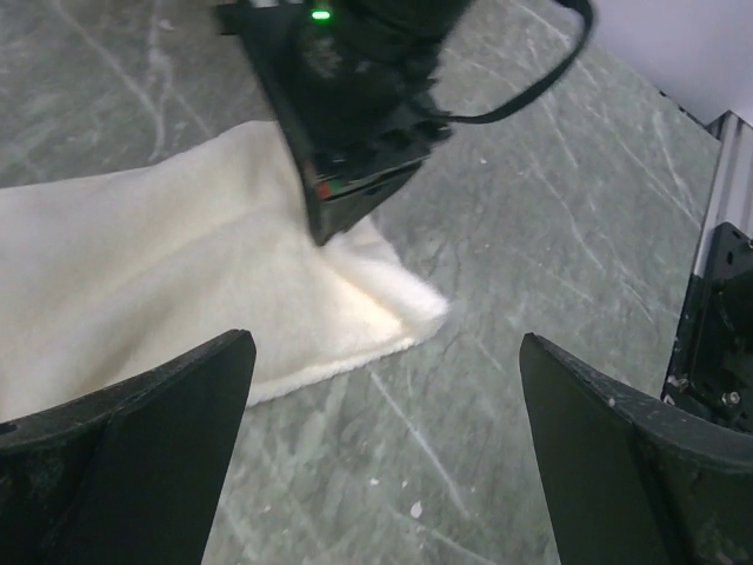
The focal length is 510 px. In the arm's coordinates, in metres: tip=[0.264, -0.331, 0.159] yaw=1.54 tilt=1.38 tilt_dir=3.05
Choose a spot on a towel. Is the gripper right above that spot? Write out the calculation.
Towel: pixel (79, 276)
Where the gripper would land: (300, 438)
Offset right in the image ≈ -0.122 m
Offset up in the image ≈ 0.066 m
Image right, in the arm's axes = (cos(yaw), sin(yaw)) = (cos(1.54), sin(1.54)) = (0.031, 1.000)
Image up, in the arm's axes = (-sin(yaw), cos(yaw)) = (-1.000, 0.031)
Move = offset right × image right + offset up × image up = -0.122 × (0.031, 1.000) + 0.066 × (-1.000, 0.031) = (-0.070, -0.120) m
Goal = tip + move = (0.264, -0.331) + (-0.070, -0.120) = (0.194, -0.451) m
Length of the move = √((-0.070)² + (-0.120)²) = 0.139 m
Lined up (within 0.02 m)? 0.139 ≥ 0.02, so no
